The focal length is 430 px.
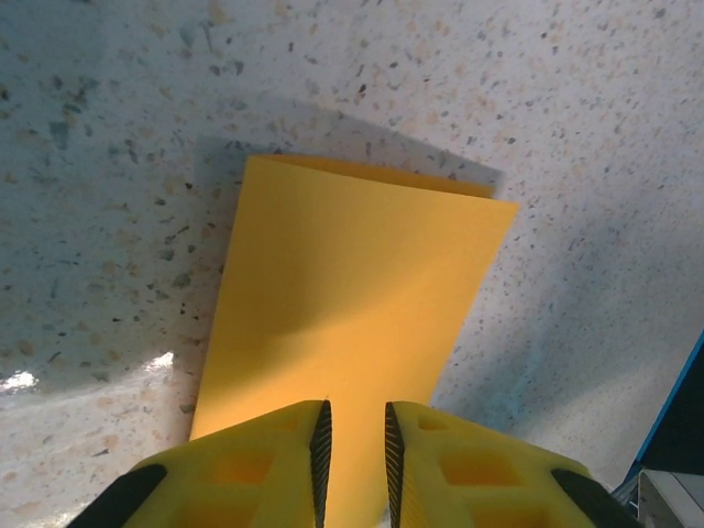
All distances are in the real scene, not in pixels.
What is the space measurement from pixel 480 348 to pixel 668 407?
55.8cm

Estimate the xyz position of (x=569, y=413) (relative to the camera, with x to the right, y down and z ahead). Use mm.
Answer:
(150, 104, 294)

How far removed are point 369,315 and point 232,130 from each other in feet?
0.216

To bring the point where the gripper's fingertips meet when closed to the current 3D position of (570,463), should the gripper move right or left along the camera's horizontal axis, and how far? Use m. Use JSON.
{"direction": "right", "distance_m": 0.032}

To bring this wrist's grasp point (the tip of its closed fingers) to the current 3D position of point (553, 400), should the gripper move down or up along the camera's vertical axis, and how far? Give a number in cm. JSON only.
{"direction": "down", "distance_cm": 5.2}

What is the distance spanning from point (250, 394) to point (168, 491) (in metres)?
0.054

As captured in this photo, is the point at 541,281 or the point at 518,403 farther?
the point at 518,403

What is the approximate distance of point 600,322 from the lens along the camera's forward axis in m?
0.261

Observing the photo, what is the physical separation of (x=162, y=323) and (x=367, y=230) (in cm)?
5.5

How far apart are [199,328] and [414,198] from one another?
0.066 meters

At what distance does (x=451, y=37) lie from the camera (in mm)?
111

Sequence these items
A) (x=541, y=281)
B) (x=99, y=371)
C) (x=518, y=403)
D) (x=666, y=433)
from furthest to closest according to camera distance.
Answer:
(x=666, y=433) → (x=518, y=403) → (x=541, y=281) → (x=99, y=371)

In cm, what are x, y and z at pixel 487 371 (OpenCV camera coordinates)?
(6.2, 5.0, 19.6)

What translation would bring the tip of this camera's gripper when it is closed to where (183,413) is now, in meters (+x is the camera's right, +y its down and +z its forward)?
(-0.043, 0.003, 0.013)

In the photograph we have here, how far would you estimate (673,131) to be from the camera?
21.8 cm

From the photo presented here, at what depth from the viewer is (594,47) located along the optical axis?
5.92 inches

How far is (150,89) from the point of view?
7.6cm

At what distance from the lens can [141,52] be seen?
73 millimetres

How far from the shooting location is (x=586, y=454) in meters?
0.370

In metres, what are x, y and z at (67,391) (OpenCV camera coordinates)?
(-0.058, 0.026, 0.087)

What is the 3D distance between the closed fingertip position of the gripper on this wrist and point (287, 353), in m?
0.030

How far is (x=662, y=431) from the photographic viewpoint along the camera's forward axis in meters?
0.585

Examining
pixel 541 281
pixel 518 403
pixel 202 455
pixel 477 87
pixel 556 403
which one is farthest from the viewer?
pixel 556 403

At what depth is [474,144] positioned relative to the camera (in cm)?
13.2

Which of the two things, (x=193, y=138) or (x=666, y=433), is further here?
(x=666, y=433)

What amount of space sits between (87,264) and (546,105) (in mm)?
145
